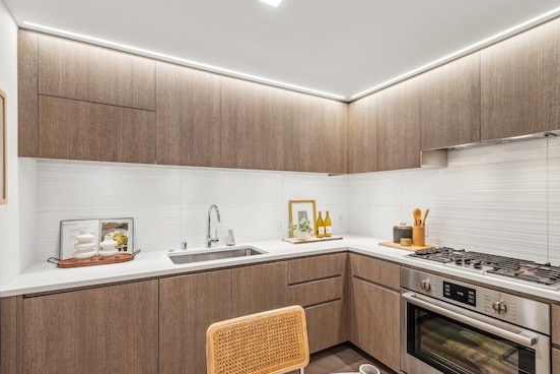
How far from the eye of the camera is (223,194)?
277 centimetres

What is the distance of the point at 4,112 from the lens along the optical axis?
1533 mm

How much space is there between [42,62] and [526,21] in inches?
116

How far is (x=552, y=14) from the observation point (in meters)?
1.66

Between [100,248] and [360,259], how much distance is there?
2.01 meters

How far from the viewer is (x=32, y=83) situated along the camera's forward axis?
1849mm

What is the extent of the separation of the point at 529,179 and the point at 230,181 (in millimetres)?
2319

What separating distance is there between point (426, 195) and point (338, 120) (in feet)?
3.82

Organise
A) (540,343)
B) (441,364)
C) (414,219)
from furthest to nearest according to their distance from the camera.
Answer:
(414,219) → (441,364) → (540,343)

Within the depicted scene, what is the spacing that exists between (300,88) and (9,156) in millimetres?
2209

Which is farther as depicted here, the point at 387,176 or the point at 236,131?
the point at 387,176

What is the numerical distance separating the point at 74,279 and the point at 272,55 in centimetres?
192

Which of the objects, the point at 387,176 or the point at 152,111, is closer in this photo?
the point at 152,111

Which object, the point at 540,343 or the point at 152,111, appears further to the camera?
the point at 152,111

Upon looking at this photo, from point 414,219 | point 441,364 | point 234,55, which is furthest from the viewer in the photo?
point 414,219

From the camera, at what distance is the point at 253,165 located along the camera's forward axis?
260 centimetres

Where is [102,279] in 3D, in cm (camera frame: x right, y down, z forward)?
(-102, 53, 170)

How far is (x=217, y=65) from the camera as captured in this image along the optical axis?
2364mm

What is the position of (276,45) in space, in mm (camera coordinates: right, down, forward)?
(-23, -971, 2045)

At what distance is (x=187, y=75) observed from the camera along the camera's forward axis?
2327mm

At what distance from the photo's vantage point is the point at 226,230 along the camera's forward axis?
277cm

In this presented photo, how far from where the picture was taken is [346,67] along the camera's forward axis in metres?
2.40

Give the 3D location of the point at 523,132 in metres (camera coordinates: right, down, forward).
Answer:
(1.50, -0.33, 1.78)
